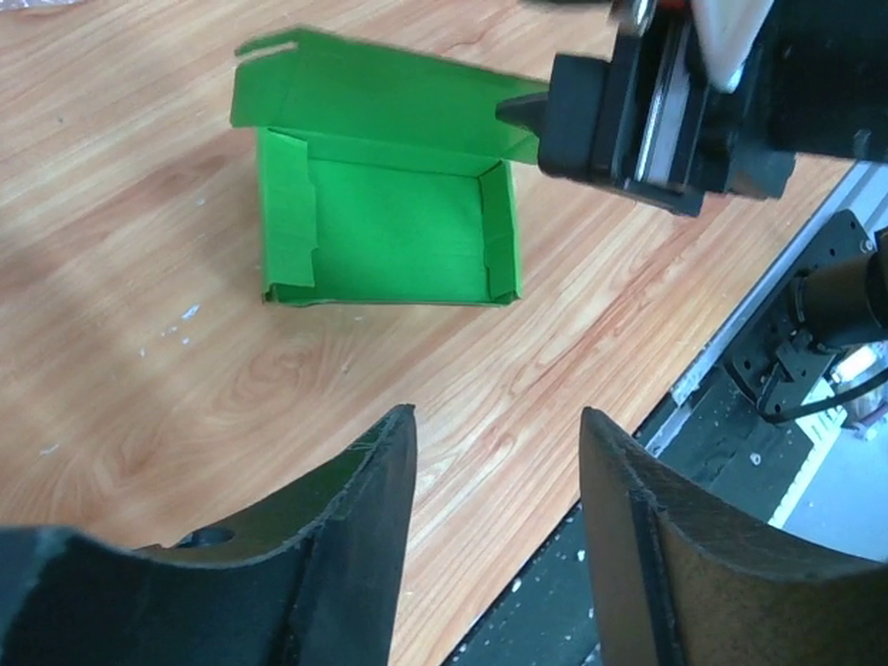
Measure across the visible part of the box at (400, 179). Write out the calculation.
True span ≈ 13.4 cm
Edge pixels: (256, 161), (511, 193)
Apparent span = sqrt((511 - 256)^2 + (193 - 161)^2) = 257 px
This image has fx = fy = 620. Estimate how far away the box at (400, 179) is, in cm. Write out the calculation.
Depth = focal length * true span / apparent span = 620 * 13.4 / 257 = 32.3 cm
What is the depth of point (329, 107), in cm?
25.9
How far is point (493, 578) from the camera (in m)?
0.330
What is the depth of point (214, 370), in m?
0.284
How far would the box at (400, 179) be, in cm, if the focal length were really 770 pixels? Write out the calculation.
Depth = focal length * true span / apparent span = 770 * 13.4 / 257 = 40.1 cm
